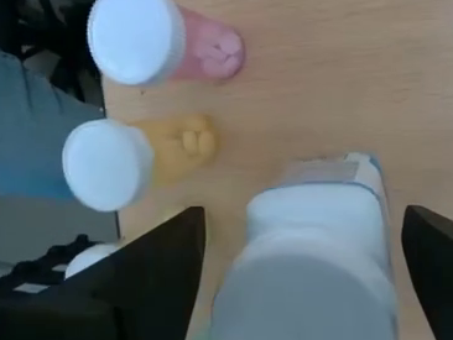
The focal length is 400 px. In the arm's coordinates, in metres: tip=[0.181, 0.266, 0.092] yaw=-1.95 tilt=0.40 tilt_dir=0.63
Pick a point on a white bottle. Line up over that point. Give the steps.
White bottle: at (303, 315)
Where the gripper would land: (307, 225)
Offset right in the image ≈ 0.006 m
Offset up in the image ≈ -0.009 m
Image right, in the arm's axes = (cos(yaw), sin(yaw)) = (cos(-1.95), sin(-1.95)) = (-0.370, -0.929)
Image up, in the arm's axes = (-sin(yaw), cos(yaw)) = (0.929, -0.370)
Move = offset right × image right + offset up × image up = 0.006 × (-0.370, -0.929) + (-0.009) × (0.929, -0.370) = (-0.011, -0.002) m
Goal = tip + move = (0.181, 0.266) + (-0.011, -0.002) = (0.170, 0.264) m
Length of the move = √((-0.011)² + (-0.002)²) = 0.011 m
Lined up to begin with (within 0.02 m)? 0.011 < 0.02, so yes
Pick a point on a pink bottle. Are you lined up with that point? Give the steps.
Pink bottle: at (157, 42)
Where the gripper would land: (307, 225)
Offset right in the image ≈ -0.037 m
Offset up in the image ≈ 0.048 m
Image right, in the arm's axes = (cos(yaw), sin(yaw)) = (cos(-1.95), sin(-1.95)) = (-0.370, -0.929)
Image up, in the arm's axes = (-sin(yaw), cos(yaw)) = (0.929, -0.370)
Move = offset right × image right + offset up × image up = -0.037 × (-0.370, -0.929) + 0.048 × (0.929, -0.370) = (0.058, 0.017) m
Goal = tip + move = (0.181, 0.266) + (0.058, 0.017) = (0.239, 0.283) m
Length of the move = √(0.058² + 0.017²) = 0.060 m
Lined up (within 0.02 m)? 0.060 ≥ 0.02, so no
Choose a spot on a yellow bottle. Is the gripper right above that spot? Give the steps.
Yellow bottle: at (124, 158)
Where the gripper would land: (307, 225)
Offset right in the image ≈ -0.050 m
Offset up in the image ≈ 0.017 m
Image right, in the arm's axes = (cos(yaw), sin(yaw)) = (cos(-1.95), sin(-1.95)) = (-0.370, -0.929)
Image up, in the arm's axes = (-sin(yaw), cos(yaw)) = (0.929, -0.370)
Move = offset right × image right + offset up × image up = -0.050 × (-0.370, -0.929) + 0.017 × (0.929, -0.370) = (0.034, 0.040) m
Goal = tip + move = (0.181, 0.266) + (0.034, 0.040) = (0.215, 0.306) m
Length of the move = √(0.034² + 0.040²) = 0.052 m
Lined up (within 0.02 m)? 0.052 ≥ 0.02, so no
